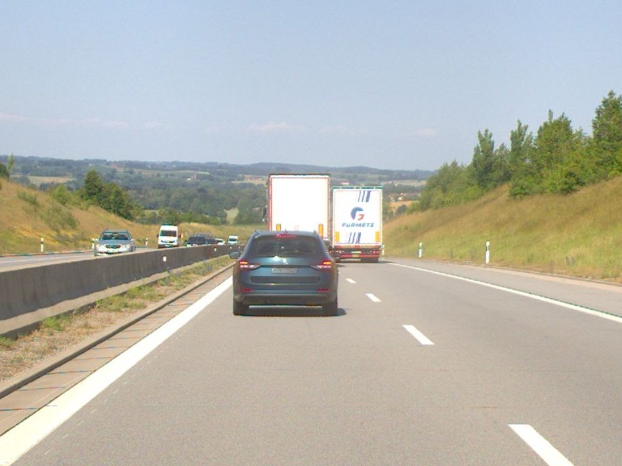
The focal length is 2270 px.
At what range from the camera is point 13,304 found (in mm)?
27941

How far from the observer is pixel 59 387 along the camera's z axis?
21496mm

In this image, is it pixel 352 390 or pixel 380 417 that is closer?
pixel 380 417

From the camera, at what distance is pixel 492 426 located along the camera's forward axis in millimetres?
17255

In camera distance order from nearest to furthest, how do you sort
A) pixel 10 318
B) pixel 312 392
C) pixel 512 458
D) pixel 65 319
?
pixel 512 458 < pixel 312 392 < pixel 10 318 < pixel 65 319

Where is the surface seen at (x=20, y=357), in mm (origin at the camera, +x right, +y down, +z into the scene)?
(-3200, 1360, 24998)

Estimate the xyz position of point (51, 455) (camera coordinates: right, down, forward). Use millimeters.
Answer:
(-1703, 1447, 14909)

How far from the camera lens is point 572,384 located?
21922 millimetres

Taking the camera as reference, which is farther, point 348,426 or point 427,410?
point 427,410

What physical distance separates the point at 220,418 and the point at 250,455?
9.29ft

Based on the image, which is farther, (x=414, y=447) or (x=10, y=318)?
(x=10, y=318)

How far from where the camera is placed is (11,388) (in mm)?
20770

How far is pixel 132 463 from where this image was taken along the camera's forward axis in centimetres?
1452

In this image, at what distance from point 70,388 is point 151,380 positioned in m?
1.02

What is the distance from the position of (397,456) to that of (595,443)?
1739 millimetres

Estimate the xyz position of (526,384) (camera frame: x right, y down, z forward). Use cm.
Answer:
(209, 146, 2206)

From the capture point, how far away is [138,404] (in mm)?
19139

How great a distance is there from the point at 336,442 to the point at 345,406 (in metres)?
3.42

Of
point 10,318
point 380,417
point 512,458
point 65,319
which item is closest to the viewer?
point 512,458

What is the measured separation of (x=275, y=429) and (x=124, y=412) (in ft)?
6.56

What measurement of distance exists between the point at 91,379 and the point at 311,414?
472cm

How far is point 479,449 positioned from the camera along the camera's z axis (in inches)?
609

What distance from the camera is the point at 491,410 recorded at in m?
18.8
